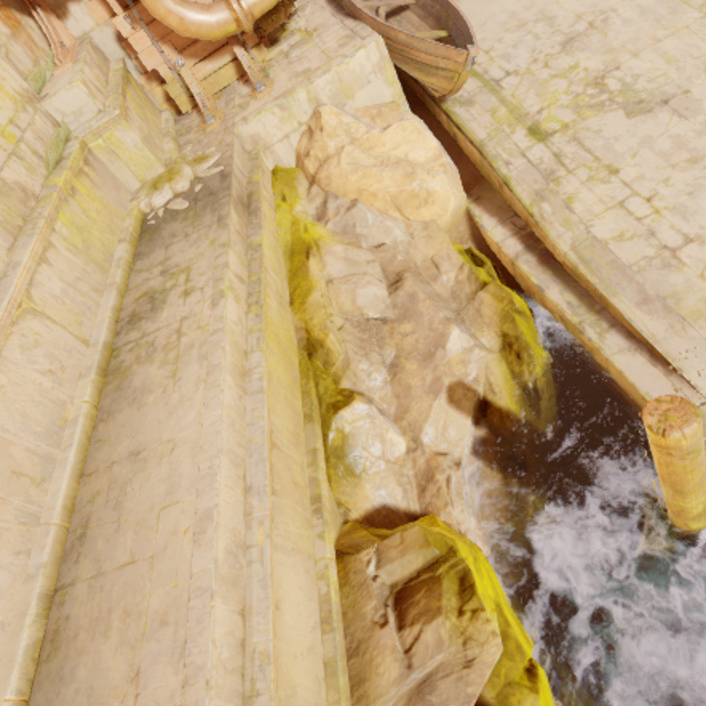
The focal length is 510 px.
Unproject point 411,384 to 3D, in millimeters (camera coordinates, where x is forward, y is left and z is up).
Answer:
(6580, -775, -410)

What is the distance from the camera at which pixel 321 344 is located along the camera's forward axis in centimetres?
667

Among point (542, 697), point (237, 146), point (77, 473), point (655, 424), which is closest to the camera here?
point (655, 424)

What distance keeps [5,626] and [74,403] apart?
2.20 meters

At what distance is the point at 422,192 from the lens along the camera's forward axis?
8.13 meters

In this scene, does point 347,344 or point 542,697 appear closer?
point 542,697

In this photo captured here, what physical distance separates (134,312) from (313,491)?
3.21 meters

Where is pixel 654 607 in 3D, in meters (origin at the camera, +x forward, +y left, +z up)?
(5.38, -3.32, -2.81)

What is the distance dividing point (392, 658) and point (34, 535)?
3.30m

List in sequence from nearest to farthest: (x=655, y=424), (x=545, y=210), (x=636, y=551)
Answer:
1. (x=655, y=424)
2. (x=636, y=551)
3. (x=545, y=210)

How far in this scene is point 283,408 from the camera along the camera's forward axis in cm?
574

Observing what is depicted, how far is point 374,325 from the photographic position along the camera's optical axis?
7.04 m

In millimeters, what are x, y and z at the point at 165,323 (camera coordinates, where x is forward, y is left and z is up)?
(6080, 2155, 335)

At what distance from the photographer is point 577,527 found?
19.9 ft

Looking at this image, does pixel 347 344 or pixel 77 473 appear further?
pixel 347 344

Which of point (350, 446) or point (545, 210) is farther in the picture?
point (545, 210)

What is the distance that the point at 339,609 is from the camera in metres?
4.71

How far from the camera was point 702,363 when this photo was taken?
5431mm

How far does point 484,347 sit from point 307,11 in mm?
8185

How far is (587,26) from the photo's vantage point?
847cm

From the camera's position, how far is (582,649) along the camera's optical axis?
5368 millimetres

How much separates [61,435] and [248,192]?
14.6 ft

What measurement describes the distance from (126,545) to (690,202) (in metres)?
7.45
